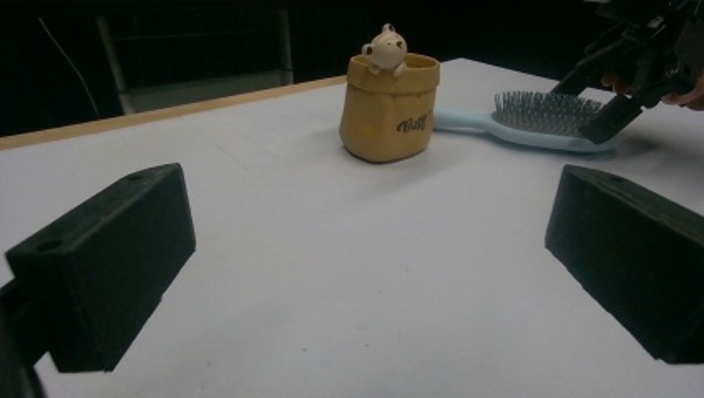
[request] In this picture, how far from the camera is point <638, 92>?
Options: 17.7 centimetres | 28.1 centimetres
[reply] 28.1 centimetres
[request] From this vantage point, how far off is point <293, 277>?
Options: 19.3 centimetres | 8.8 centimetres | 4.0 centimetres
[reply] 19.3 centimetres
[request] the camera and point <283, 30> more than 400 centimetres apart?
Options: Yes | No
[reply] No
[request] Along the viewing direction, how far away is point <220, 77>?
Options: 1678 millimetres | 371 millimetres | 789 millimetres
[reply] 1678 millimetres
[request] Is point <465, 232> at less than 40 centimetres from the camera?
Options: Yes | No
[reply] Yes
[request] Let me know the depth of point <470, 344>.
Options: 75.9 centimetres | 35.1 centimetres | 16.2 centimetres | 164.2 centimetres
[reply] 16.2 centimetres
